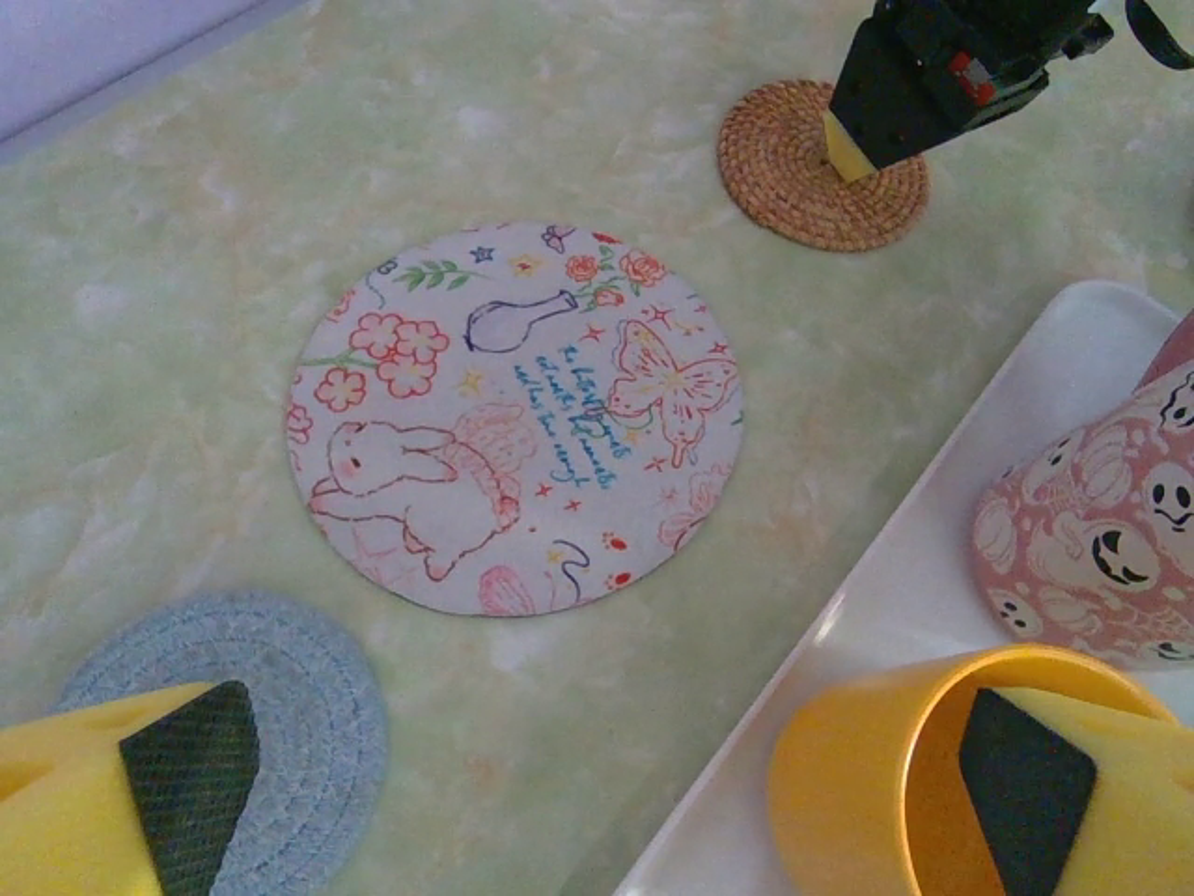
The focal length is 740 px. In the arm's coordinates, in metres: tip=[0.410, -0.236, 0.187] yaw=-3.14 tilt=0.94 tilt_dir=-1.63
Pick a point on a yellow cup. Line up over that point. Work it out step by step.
Yellow cup: at (866, 768)
Where the gripper would land: (563, 739)
Gap right in the picture ~ 0.070 m
Gap up in the picture ~ -0.009 m
Picture right, in the arm's axes = (cos(yaw), sin(yaw)) = (cos(-3.14), sin(-3.14)) = (-1.000, -0.002)
Picture up, in the arm's axes = (-sin(yaw), cos(yaw)) = (0.002, -1.000)
Move = gap right * picture right + gap up * picture up = 0.070 * (-1.000, -0.002) + (-0.009) * (0.002, -1.000) = (-0.070, 0.009) m
Goal = tip + move = (0.410, -0.236) + (-0.070, 0.009) = (0.340, -0.227) m
Length of the move = sqrt((-0.070)**2 + 0.009**2) = 0.071 m
Lined up before moving (within 0.02 m)? 0.071 >= 0.02, so no
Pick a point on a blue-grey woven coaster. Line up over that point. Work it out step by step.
Blue-grey woven coaster: at (282, 691)
Where the gripper would land: (563, 739)
Gap right in the picture ~ -0.094 m
Gap up in the picture ~ 0.012 m
Picture right, in the arm's axes = (cos(yaw), sin(yaw)) = (cos(-3.14), sin(-3.14)) = (-1.000, -0.002)
Picture up, in the arm's axes = (-sin(yaw), cos(yaw)) = (0.002, -1.000)
Move = gap right * picture right + gap up * picture up = -0.094 * (-1.000, -0.002) + 0.012 * (0.002, -1.000) = (0.094, -0.012) m
Goal = tip + move = (0.410, -0.236) + (0.094, -0.012) = (0.504, -0.248) m
Length of the move = sqrt(0.094**2 + (-0.012)**2) = 0.095 m
Lined up before moving (within 0.02 m)? 0.095 >= 0.02, so no
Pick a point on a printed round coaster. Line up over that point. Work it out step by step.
Printed round coaster: at (513, 411)
Where the gripper would land: (563, 739)
Gap right in the picture ~ -0.024 m
Gap up in the picture ~ 0.122 m
Picture right, in the arm's axes = (cos(yaw), sin(yaw)) = (cos(-3.14), sin(-3.14)) = (-1.000, -0.002)
Picture up, in the arm's axes = (-sin(yaw), cos(yaw)) = (0.002, -1.000)
Move = gap right * picture right + gap up * picture up = -0.024 * (-1.000, -0.002) + 0.122 * (0.002, -1.000) = (0.024, -0.122) m
Goal = tip + move = (0.410, -0.236) + (0.024, -0.122) = (0.434, -0.358) m
Length of the move = sqrt(0.024**2 + (-0.122)**2) = 0.124 m
Lined up before moving (within 0.02 m)? 0.124 >= 0.02, so no
